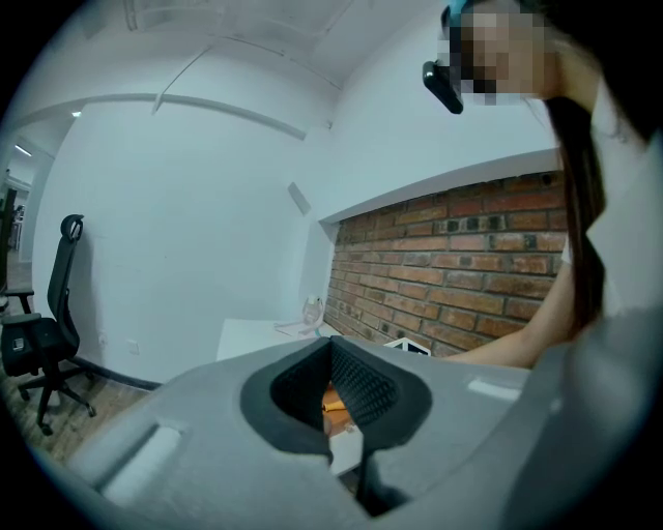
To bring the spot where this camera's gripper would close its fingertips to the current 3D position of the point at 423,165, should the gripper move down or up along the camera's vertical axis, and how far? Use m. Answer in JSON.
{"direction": "up", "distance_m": 0.364}

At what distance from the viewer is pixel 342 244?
100.6 cm

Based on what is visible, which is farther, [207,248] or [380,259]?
[207,248]

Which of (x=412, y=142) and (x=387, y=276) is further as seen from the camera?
(x=387, y=276)

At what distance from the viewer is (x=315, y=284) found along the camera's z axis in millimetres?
1019

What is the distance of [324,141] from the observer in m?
1.036

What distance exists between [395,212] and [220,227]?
98.8 centimetres

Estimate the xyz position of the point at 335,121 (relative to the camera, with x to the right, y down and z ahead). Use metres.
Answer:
(0.033, -1.287, 1.132)

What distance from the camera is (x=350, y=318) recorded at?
0.807m

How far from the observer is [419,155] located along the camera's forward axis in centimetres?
41.8

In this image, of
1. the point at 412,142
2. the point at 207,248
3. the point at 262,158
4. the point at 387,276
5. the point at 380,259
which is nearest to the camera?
the point at 412,142

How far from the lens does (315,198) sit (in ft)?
3.301

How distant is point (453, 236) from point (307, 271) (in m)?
0.799

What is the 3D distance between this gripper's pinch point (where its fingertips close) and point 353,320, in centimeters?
72.5

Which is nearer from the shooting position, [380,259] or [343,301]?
[380,259]

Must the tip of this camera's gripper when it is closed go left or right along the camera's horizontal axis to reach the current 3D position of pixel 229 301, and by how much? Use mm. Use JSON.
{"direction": "left", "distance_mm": 643}

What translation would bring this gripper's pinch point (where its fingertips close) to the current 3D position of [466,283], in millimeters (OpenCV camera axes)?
(400, 7, 274)

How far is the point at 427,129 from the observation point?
1.273 feet

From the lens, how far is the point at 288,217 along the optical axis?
1.054 m

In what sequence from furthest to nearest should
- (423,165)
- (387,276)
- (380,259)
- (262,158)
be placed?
(262,158) > (380,259) > (387,276) > (423,165)

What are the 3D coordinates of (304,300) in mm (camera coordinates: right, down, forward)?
(-176, 241, 976)

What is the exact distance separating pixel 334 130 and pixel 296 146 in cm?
35.8

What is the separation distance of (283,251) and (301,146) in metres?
0.786

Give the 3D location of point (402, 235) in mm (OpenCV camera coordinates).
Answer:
(300, -117, 623)

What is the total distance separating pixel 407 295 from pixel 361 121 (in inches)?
40.09

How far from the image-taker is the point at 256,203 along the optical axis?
3.073ft

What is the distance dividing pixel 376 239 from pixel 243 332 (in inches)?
30.91
